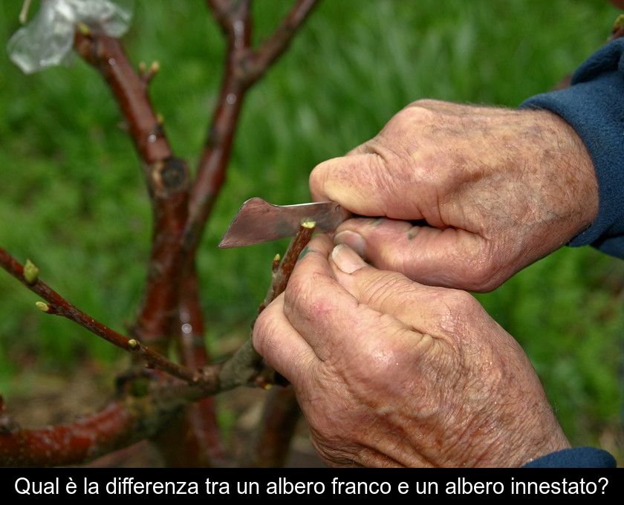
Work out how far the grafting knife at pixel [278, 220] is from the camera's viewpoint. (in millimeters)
420 mm
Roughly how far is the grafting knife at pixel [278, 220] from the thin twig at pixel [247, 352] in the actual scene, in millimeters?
55 mm
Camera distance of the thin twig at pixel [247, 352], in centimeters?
43.0 cm
